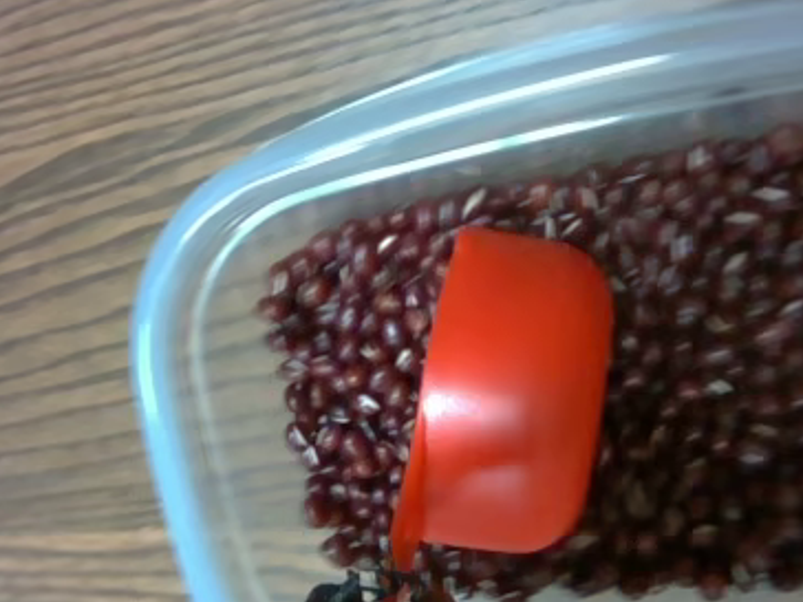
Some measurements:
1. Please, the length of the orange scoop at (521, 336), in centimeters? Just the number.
5.9
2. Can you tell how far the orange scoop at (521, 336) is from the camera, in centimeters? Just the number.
12.7
